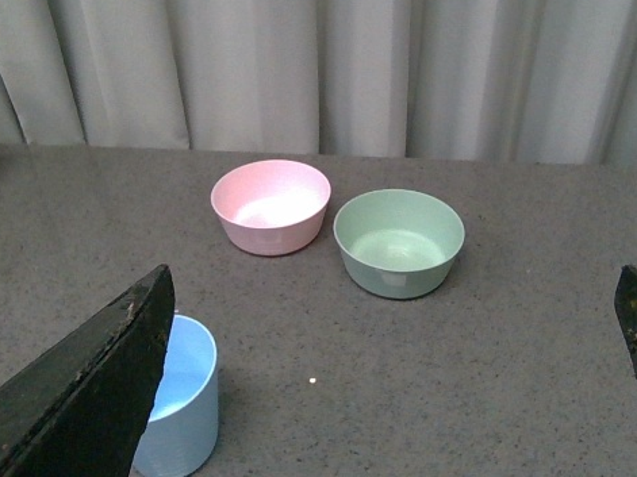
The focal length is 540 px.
<question>Please estimate the fingertips' distance from the blue cup seen at (179, 439). [meters] Answer in JSON.</question>
<answer>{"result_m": 0.276}</answer>
